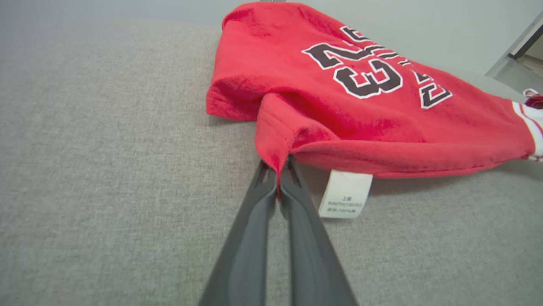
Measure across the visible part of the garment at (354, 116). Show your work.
Actual size: about 25.0 cm
Edges: (216, 54), (475, 171)
Size in the image = sqrt((475 - 216)^2 + (171 - 54)^2) = 284 px
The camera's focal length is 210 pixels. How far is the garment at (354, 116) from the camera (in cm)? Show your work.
Depth = focal length * actual size / size in the image = 210 * 25.0 / 284 = 18.5 cm
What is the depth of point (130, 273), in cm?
9.9
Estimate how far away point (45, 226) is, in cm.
10.2
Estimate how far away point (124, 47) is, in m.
0.22
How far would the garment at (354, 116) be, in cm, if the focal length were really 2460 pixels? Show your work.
Depth = focal length * actual size / size in the image = 2460 * 25.0 / 284 = 216.5 cm
